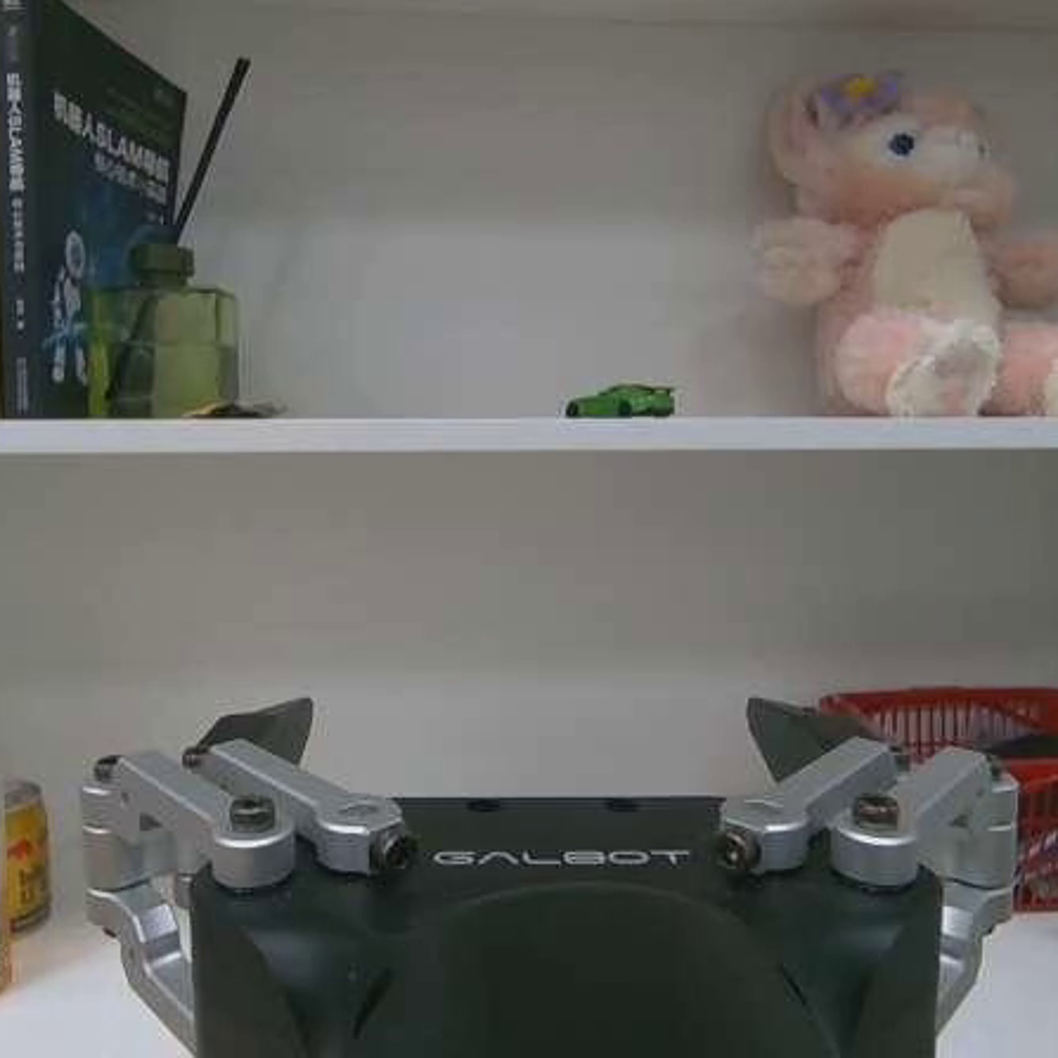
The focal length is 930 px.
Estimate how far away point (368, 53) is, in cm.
73.6
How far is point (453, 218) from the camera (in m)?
0.753
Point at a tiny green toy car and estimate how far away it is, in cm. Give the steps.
Location: (626, 401)
Endpoints: (571, 401), (673, 401)
Size in pixels = 673 - 571 = 102 px
Real size ≈ 7.3 cm
Distance from the camera = focal length · real size / size in pixels = 930 · 7.3 / 102 = 66.6 cm
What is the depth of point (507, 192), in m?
0.754
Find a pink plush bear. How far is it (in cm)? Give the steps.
Location: (910, 271)
Endpoints: (819, 364), (1006, 218)
Size in pixels = √((1006 - 819)² + (364 - 218)²) = 237 px
Real size ≈ 18.3 cm
Distance from the camera = focal length · real size / size in pixels = 930 · 18.3 / 237 = 71.8 cm
